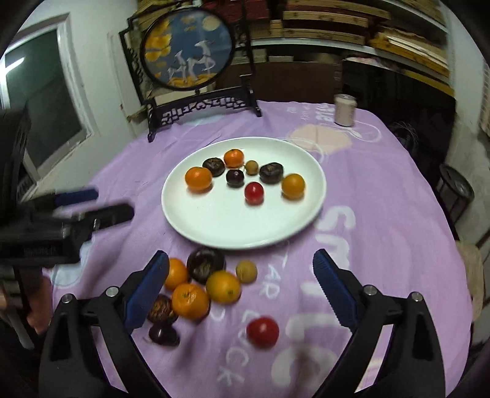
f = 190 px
The estimated distance from the pale jar located at (x=345, y=109) to the round painted screen located at (x=187, y=49) is 0.509 m.
The estimated distance from the white plate located at (x=220, y=227) to the large orange located at (x=198, y=178) is 0.087 m.
The camera depth at the red tomato is 0.266 m.
A grasp on the large orange requires a jaw opening of about 0.044 m.
Checking the white plate against the pale jar, the farther from the camera turns out to be the pale jar.
The large orange is at a depth of 0.289 m.
